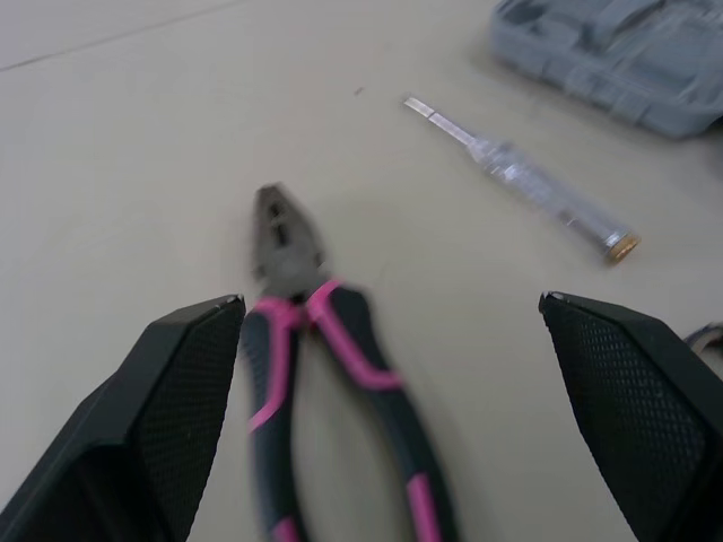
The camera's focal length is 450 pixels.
<question>Is it pixel x=301, y=505 or pixel x=700, y=41 that's closer to the camera?</question>
<answer>pixel x=301, y=505</answer>
<question>Guess how far pixel x=555, y=22 is from the lens. A rough figure will do.</question>
<answer>238 mm</answer>
<question>Between pixel x=555, y=22 and pixel x=301, y=505, what's the distance? A rough figure will do.</question>
<answer>263 mm</answer>
<question>depth from camera for pixel x=634, y=238
A rough figure will do.</question>
<answer>163 mm</answer>
<question>Now find how far pixel x=552, y=68 is from pixel x=634, y=238. A rough figure will do.</question>
<answer>111 mm</answer>
<question>Camera distance of pixel x=552, y=68? A rough figure will do.</question>
<answer>224 mm</answer>
<question>How far is it from pixel x=641, y=329 over to pixel x=302, y=346? A rough figure will do.</question>
<answer>101 mm</answer>
